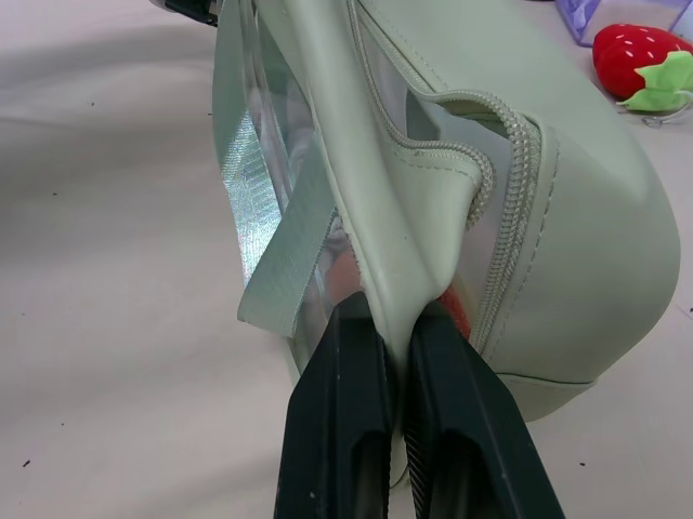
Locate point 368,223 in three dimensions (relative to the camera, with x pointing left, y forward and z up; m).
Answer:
(-0.005, 0.078, 0.006)

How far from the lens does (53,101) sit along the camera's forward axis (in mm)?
332

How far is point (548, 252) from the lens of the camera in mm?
88

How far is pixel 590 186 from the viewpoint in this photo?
8.6cm

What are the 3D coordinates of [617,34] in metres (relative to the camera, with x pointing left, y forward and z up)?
(-0.276, 0.427, 0.225)

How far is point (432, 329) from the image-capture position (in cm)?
7.3

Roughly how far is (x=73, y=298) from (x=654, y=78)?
0.49m

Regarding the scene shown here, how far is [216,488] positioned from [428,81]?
0.17m

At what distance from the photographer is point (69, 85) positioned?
346 mm

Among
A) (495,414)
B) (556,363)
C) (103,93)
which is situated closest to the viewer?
(495,414)

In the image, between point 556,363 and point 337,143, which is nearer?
point 337,143

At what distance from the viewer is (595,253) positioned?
0.09 meters

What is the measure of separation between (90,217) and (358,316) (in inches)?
9.66

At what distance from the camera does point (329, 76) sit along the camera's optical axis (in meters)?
0.09

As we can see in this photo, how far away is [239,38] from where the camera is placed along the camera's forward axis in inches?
7.19

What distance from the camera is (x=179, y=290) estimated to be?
0.23m

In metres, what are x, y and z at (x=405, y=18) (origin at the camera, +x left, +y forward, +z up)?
(-0.017, 0.115, 0.064)

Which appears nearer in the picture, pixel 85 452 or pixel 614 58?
pixel 85 452

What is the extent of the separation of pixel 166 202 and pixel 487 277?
0.24 meters

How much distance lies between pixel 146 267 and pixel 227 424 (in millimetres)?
103

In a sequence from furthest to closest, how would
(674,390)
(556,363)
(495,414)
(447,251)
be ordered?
(674,390) > (556,363) > (447,251) > (495,414)

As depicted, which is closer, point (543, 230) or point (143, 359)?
point (543, 230)

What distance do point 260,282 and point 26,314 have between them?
146 millimetres
